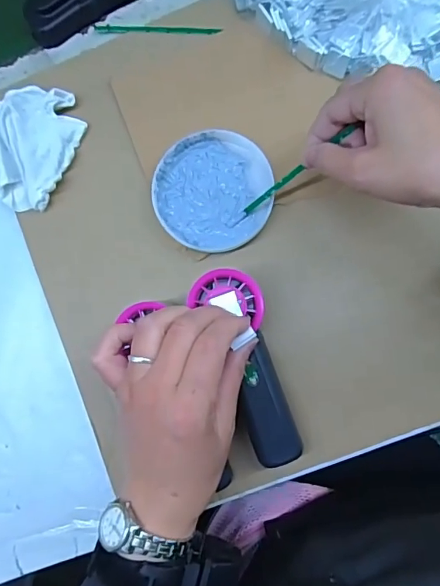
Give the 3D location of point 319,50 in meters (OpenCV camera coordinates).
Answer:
(0.082, -0.201, 0.385)

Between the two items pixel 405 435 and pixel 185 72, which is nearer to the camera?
pixel 405 435

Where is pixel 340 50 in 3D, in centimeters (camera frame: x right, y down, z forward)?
(9.9, -20.0, 38.2)

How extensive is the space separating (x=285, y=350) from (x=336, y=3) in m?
0.292

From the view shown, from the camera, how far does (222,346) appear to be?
0.292 meters

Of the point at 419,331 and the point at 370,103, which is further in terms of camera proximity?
the point at 419,331

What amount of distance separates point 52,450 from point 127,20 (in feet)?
1.297

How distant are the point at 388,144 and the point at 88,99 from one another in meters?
0.278

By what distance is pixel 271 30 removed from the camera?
399 millimetres

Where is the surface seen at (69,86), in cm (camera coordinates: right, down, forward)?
(-13.7, -18.7, 42.1)

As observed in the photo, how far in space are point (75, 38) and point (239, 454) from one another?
0.406 m

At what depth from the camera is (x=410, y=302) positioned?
39.5 centimetres

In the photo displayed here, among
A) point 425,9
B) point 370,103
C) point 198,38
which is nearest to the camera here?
point 370,103

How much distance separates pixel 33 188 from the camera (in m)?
0.401

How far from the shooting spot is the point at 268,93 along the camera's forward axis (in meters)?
0.465

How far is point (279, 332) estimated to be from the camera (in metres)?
0.397

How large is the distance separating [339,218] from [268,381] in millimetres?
150

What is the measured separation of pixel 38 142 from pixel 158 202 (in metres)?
0.116

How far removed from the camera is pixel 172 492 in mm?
294

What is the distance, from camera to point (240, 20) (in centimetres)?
42.5

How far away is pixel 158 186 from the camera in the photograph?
0.398m

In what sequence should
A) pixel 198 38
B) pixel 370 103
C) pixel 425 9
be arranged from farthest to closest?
pixel 198 38 → pixel 425 9 → pixel 370 103

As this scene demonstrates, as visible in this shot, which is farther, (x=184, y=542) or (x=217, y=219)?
(x=217, y=219)
